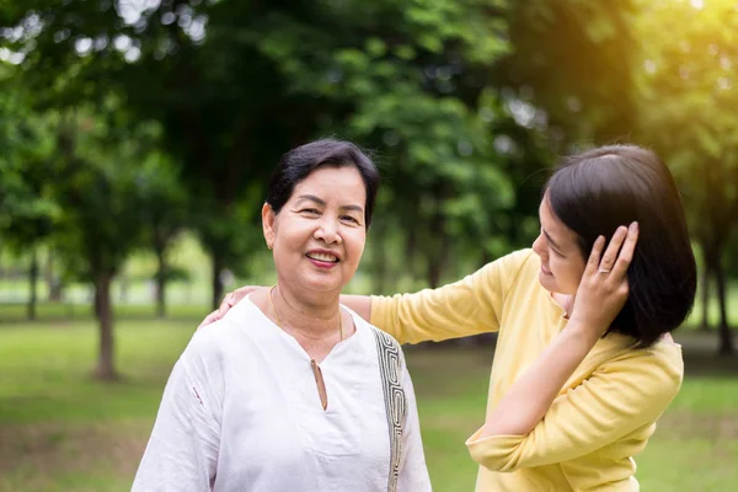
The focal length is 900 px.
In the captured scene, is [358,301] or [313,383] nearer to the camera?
[313,383]

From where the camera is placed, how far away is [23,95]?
14.1 m

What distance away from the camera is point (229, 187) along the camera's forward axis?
53.6 feet

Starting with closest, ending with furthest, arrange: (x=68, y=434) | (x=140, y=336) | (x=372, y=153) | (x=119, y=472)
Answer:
(x=372, y=153)
(x=119, y=472)
(x=68, y=434)
(x=140, y=336)

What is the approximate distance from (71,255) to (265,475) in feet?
58.1

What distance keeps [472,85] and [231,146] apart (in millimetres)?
4424

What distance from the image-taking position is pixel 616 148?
6.95ft

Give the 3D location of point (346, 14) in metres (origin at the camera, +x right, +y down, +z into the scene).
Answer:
(-0.34, -3.50, 13.56)

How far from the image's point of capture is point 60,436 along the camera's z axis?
12406 mm

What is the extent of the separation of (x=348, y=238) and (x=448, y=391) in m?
14.0

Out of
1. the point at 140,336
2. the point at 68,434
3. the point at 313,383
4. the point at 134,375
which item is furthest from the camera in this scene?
the point at 140,336

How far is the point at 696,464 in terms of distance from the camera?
10461 millimetres

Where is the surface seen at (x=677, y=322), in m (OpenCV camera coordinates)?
(0.70, 0.17, 2.04)

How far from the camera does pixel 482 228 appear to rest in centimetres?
1297

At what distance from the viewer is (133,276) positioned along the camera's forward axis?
185 ft

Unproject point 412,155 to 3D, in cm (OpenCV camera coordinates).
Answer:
(60, -125, 1241)

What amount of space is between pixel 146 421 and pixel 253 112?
17.2 feet

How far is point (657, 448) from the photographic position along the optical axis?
37.9 feet

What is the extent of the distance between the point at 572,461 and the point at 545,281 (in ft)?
1.41

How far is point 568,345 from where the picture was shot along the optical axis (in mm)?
2039

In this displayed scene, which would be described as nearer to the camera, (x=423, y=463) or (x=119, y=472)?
(x=423, y=463)

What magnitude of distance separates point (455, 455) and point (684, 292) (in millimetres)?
8757

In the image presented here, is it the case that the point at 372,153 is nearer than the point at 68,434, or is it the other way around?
the point at 372,153
